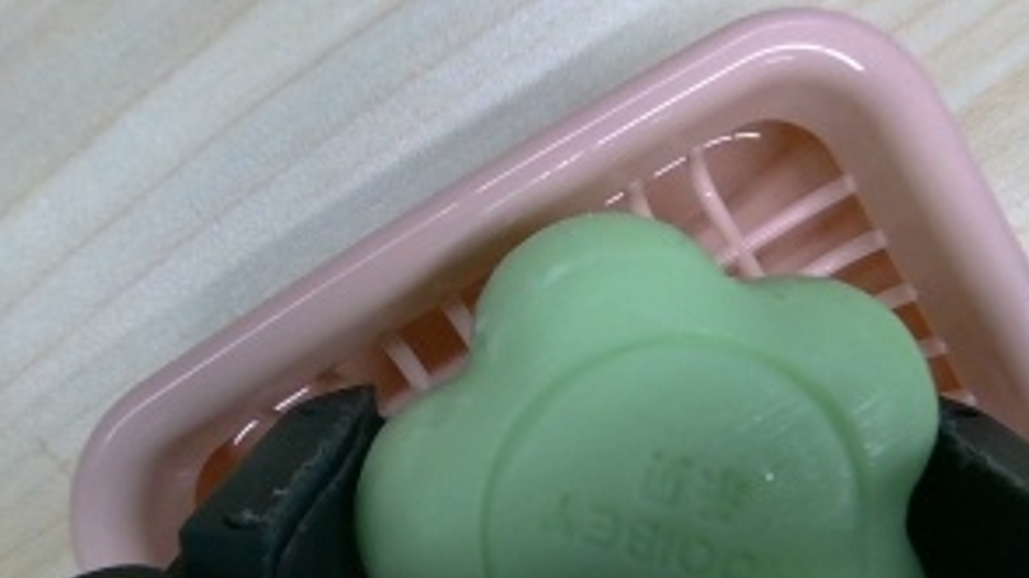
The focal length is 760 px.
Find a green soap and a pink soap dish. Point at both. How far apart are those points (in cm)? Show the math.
Green soap: at (635, 495), depth ~ 6.9 cm
Pink soap dish: at (785, 145), depth ~ 11.2 cm
Offset across the image ~ 5.3 cm
Depth offset = 11.2 - 6.9 = 4.3 cm
Total distance = sqrt(offset across the image**2 + depth offset**2) = sqrt(5.3**2 + 4.3**2) = 6.8 cm
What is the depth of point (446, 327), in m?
0.111
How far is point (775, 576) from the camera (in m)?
0.070
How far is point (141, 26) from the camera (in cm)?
11.9
